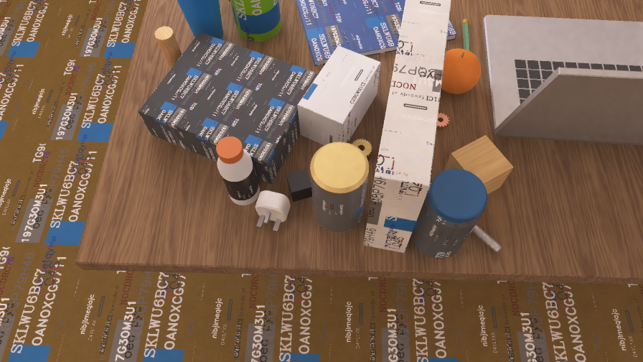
- Is the box near <409, 126> more distant from the camera than 27 cm? (yes/no)
- yes
- How far is the pencil near <466, 34> from where the picture was taken? Reply in plain English.
- It's roughly 78.4 cm from the lens.
- Need depth of the can near <339, 185> from the camera. Reply in plain English.
- Its depth is about 53.3 cm.
- Tell me how far into the scene the jar near <449, 212> sits, measured from the camera. Reply in plain English.
- The camera is 51.1 cm from the jar near <449, 212>.
- dist the pencil near <466, 34> to the jar near <449, 212>? Reply in plain English.
- Looks like 39.4 cm.
